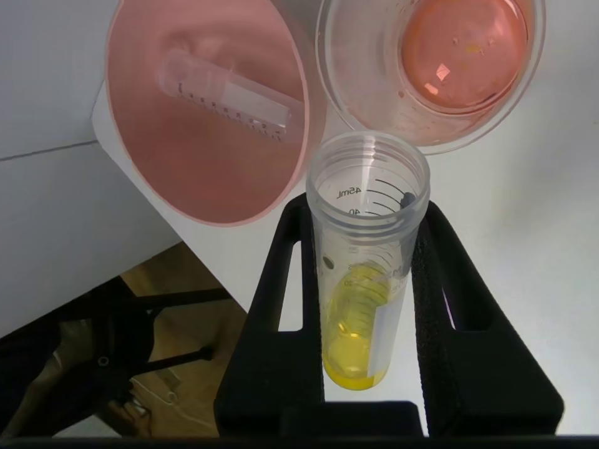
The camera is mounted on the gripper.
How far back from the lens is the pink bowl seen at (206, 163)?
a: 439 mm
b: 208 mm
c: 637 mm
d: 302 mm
d

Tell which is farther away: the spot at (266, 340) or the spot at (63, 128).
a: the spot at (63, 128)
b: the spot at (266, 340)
a

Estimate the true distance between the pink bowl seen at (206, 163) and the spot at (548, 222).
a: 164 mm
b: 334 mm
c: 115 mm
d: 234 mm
d

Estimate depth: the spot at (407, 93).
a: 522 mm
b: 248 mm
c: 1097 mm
b

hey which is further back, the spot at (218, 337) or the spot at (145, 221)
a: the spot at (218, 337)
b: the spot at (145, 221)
a

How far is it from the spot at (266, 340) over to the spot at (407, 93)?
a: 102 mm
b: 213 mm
b

